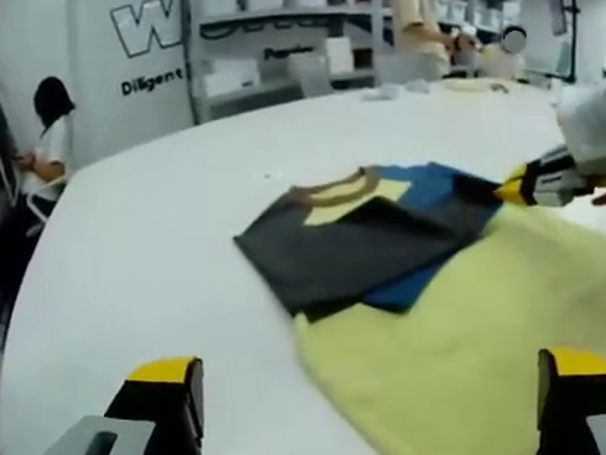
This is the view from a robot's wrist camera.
camera to the pale yellow rectangular cloth template near <480, 361> distance pls Answer: roughly 18.7 centimetres
Can you tell if pixel <410, 132> is closer to the camera than pixel <118, 325>? Answer: no
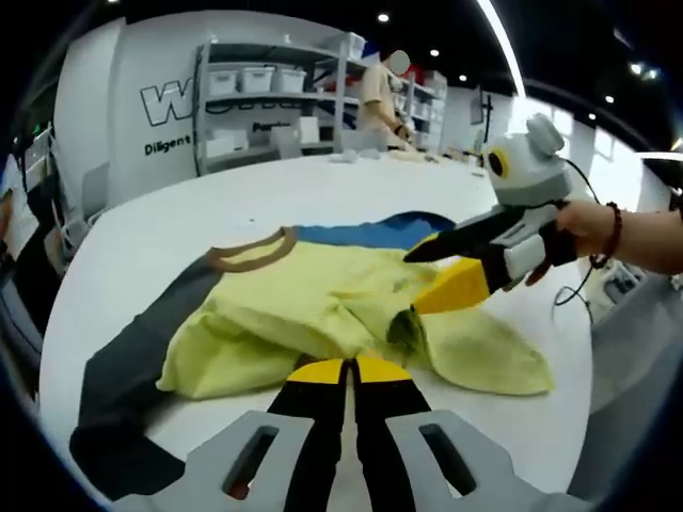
camera to the person near <378, 97> distance pls Answer: roughly 131.6 centimetres
Can you tell if the brown collar near <251, 254> is closer to the camera than the blue sleeve near <367, 233>? Answer: yes
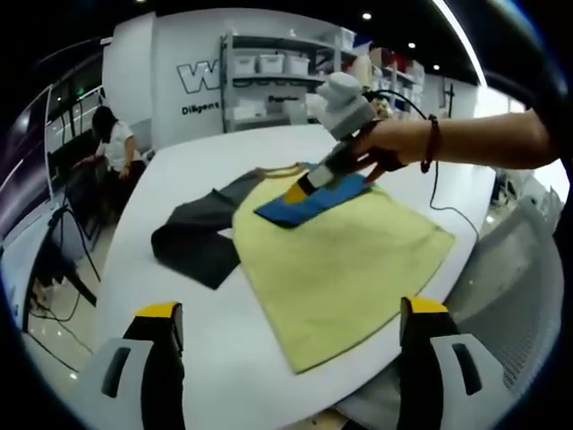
camera to the yellow T-shirt near <339, 261> distance pls Answer: roughly 25.0 centimetres
Can you tell if the white table near <179, 179> is closer to the camera than pixel <333, 257>? Answer: no
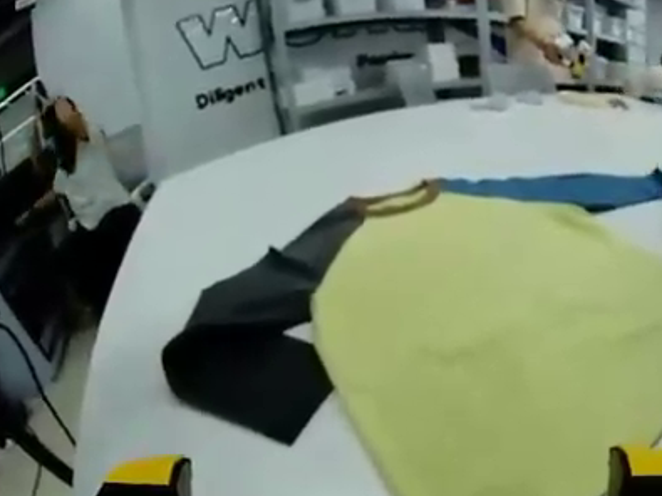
camera to the dark grey sleeve near <248, 344> distance pls Answer: roughly 29.5 centimetres
Can you tell if the garment near <508, 335> is closer to the camera than the brown collar near <394, 201>? Answer: yes
